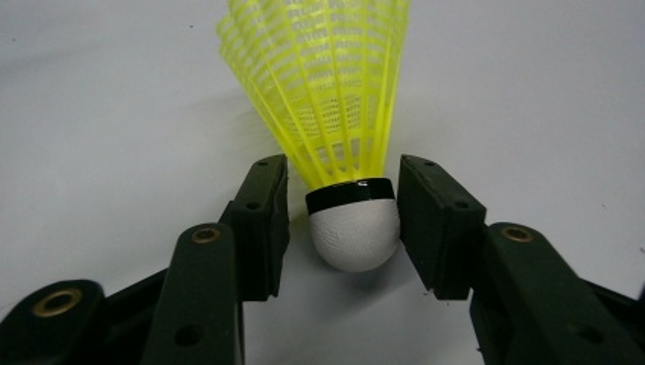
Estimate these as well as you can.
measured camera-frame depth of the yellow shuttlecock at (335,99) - 8.1 centimeters
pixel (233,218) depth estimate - 7.1 centimeters
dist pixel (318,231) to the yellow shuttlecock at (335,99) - 3.3 centimeters
